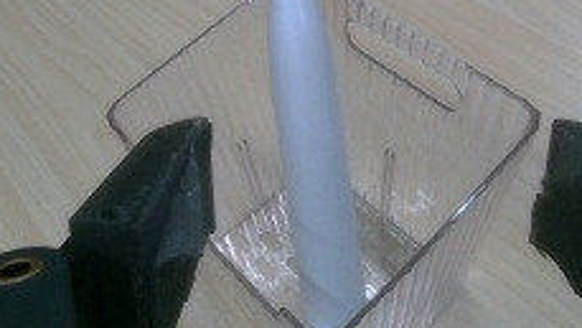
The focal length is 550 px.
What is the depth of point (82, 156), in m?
0.306
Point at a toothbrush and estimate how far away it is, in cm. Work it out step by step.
Position in the image: (321, 217)
Edges: (274, 74), (332, 65)
Size in the image = √((332 - 274)² + (74 - 65)²) = 59 px
True size ≈ 2.1 cm
Depth = focal length · true size / size in the image = 550 · 2.1 / 59 = 19.6 cm
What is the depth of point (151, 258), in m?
0.070
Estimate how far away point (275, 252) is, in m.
0.264
